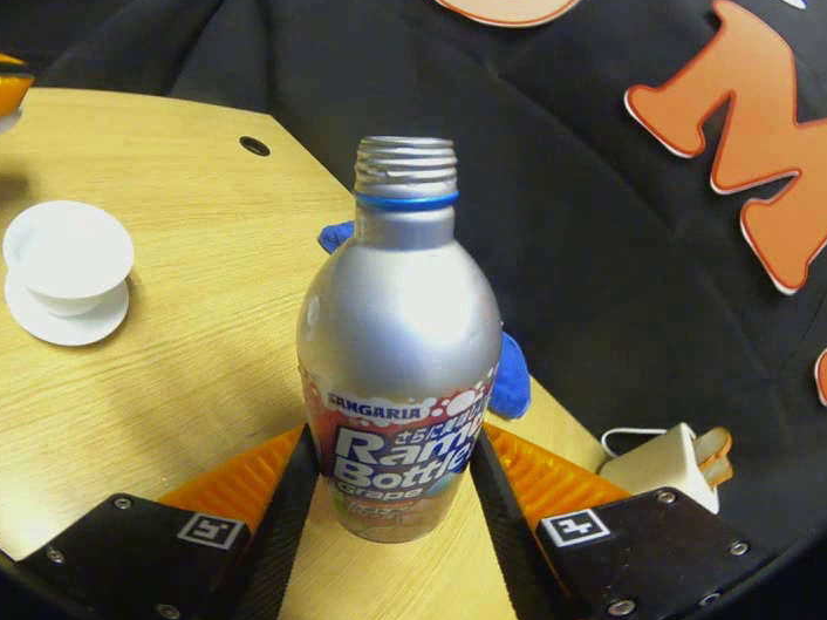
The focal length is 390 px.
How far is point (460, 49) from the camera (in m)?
0.402
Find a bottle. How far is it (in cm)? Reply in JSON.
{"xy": [398, 322], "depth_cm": 9.0}
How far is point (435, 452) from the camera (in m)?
0.105
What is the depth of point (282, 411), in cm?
26.1
